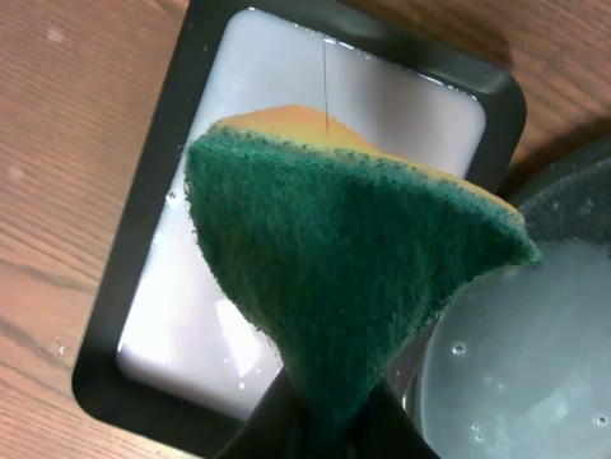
Q1. The rectangular tray at <136, 300> and the green sponge at <339, 256>: which is further from the camera?
A1. rectangular tray

Q2. What is the distance between the camera and pixel <345, 72> (m)?
A2. 0.248

Q3. how far away is pixel <559, 96> from the camera in this shot
Use m.
A3. 0.246

Q4. does pixel <306, 174> exceed 0.04 m in distance from the camera
Reply YES or NO.
A4. YES

